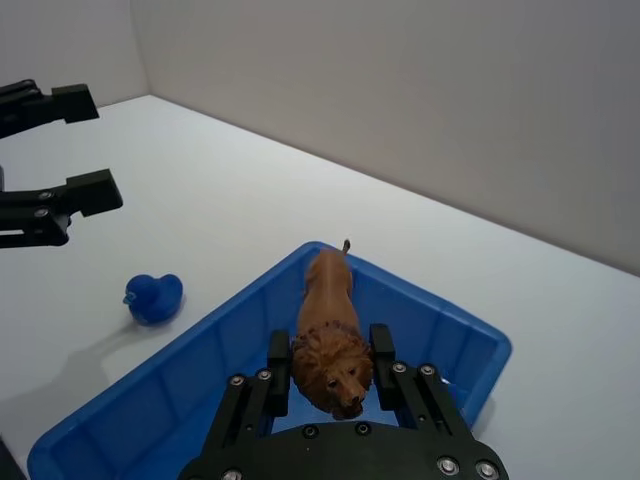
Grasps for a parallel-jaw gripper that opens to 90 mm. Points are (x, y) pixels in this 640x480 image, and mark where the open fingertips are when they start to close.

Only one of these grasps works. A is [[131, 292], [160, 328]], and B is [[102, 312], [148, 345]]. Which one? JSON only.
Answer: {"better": "A", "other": "slips"}

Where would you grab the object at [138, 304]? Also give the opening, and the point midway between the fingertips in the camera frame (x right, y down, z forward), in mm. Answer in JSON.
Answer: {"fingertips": [[126, 325], [186, 279]], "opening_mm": 70, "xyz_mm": [-149, 56, 365]}

